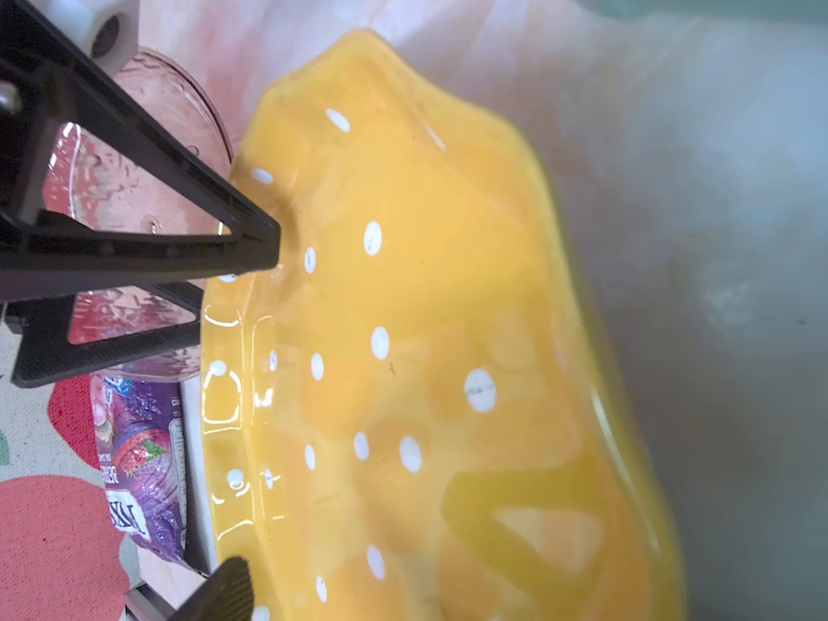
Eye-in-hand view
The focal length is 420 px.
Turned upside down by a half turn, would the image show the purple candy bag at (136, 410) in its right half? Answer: yes
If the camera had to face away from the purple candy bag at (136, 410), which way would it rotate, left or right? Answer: right
